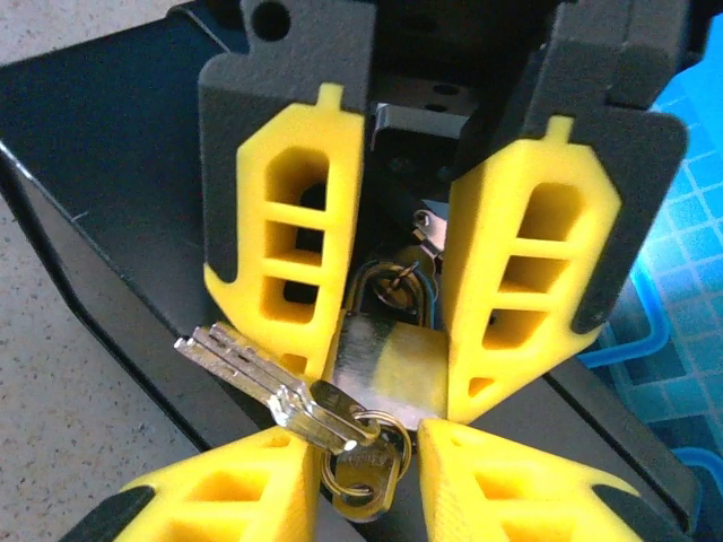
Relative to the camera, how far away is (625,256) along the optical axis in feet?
0.245

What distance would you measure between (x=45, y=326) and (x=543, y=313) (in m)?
0.268

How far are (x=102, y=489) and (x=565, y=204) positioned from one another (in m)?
0.275

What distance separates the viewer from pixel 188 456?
0.939ft

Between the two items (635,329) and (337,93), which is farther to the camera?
(635,329)

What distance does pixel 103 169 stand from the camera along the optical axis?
0.378ft

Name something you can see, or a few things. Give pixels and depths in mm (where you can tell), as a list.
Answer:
- key ring (359, 469)
- shackle (390, 276)
- dark box (102, 169): 115 mm
- padlock (384, 361): 91 mm

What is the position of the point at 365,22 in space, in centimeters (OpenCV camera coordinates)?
(0.0, -3.6, 6.3)

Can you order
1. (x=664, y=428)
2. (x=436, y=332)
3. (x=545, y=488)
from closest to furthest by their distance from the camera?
(x=545, y=488) < (x=436, y=332) < (x=664, y=428)

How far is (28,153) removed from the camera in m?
0.110

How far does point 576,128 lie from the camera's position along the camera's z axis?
6.5 cm

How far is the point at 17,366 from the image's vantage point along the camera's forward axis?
0.747 feet

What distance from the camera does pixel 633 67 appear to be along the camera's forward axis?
6.2cm

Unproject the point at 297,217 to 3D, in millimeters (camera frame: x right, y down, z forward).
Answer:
(-11, -10, 74)

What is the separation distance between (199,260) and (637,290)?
530mm

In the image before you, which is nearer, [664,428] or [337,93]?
[337,93]

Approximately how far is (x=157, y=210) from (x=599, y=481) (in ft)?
0.372

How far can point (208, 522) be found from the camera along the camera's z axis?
5.8 centimetres
